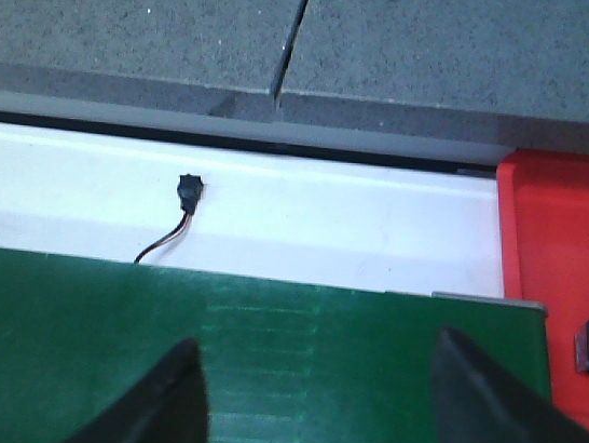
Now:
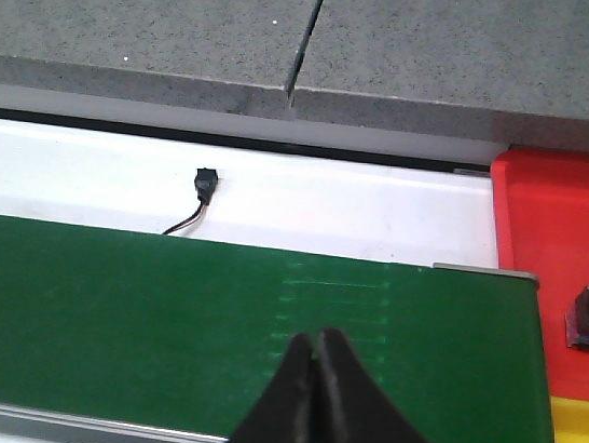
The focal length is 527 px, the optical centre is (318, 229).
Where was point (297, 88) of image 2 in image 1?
[283, 91]
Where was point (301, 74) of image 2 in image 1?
[288, 74]
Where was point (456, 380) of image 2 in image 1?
hidden
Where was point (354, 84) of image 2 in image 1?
[346, 86]
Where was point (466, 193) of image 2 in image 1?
[469, 197]
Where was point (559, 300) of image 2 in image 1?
[568, 321]
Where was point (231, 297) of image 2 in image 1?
[215, 336]
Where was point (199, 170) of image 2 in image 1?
[181, 177]
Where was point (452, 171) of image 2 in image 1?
[454, 171]
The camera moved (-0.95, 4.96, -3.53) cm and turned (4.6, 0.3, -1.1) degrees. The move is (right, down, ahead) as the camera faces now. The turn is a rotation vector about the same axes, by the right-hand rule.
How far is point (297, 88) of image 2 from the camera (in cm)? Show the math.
Same point in image 1: (283, 91)
Lens distortion: small
Without the rotation = (283, 91) rotated by (-4.6, -0.3, 1.1) degrees = (283, 135)
Parallax in y = 135 − 88 = 47 px
Pixels from centre = 135 − 229 = -94 px
Depth = (focal length × move down − pixels from centre × move ahead) / parallax = (527 × 4.96 − (-94) × (-3.53)) / 47 = (2613.92 − 331.82) / 47 = 2282.1 / 47 = 48.6 cm
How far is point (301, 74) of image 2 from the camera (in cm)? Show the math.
Same point in image 1: (288, 74)
Lens distortion: small
Without the rotation = (288, 74) rotated by (-4.6, -0.3, 1.1) degrees = (288, 118)
Parallax in y = 118 − 74 = 44 px
Pixels from centre = 118 − 229 = -111 px
Depth = (focal length × move down − pixels from centre × move ahead) / parallax = (527 × 4.96 − (-111) × (-3.53)) / 44 = (2613.92 − 391.83) / 44 = 2222.09 / 44 = 50.5 cm
